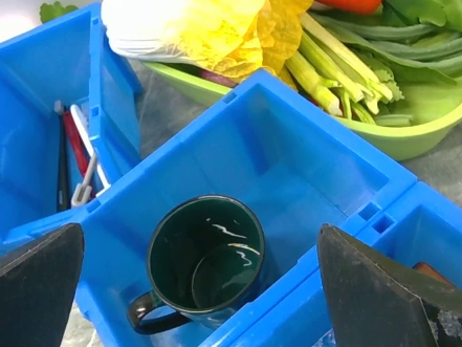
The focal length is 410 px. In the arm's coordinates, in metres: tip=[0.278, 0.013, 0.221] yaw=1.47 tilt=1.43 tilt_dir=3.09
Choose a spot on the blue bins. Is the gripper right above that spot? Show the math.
Blue bins: at (321, 175)
Going straight down, the gripper lands at: (264, 307)
Offset right in the picture: about 0.039 m
Offset up in the picture: about 0.124 m
Picture right, in the arm's axes = (cos(yaw), sin(yaw)) = (cos(1.47), sin(1.47)) = (0.101, 0.995)
Picture up, in the arm's axes = (-sin(yaw), cos(yaw)) = (-0.995, 0.101)
Move = offset right * picture right + offset up * picture up = 0.039 * (0.101, 0.995) + 0.124 * (-0.995, 0.101) = (-0.119, 0.051) m
New position = tip + move = (0.278, 0.013) + (-0.119, 0.051) = (0.159, 0.064) m
Length of the move = sqrt((-0.119)^2 + 0.051^2) = 0.129 m
Lined up (within 0.02 m)? 0.129 >= 0.02, so no
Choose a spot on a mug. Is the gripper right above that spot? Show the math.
Mug: at (205, 259)
Going straight down, the gripper lands at: (264, 307)
Offset right in the picture: about -0.070 m
Offset up in the picture: about 0.070 m
Picture right, in the arm's axes = (cos(yaw), sin(yaw)) = (cos(1.47), sin(1.47)) = (0.101, 0.995)
Picture up, in the arm's axes = (-sin(yaw), cos(yaw)) = (-0.995, 0.101)
Move = offset right * picture right + offset up * picture up = -0.070 * (0.101, 0.995) + 0.070 * (-0.995, 0.101) = (-0.077, -0.063) m
New position = tip + move = (0.278, 0.013) + (-0.077, -0.063) = (0.201, -0.050) m
Length of the move = sqrt((-0.077)^2 + (-0.063)^2) = 0.099 m
Lined up (within 0.02 m)? 0.099 >= 0.02, so no
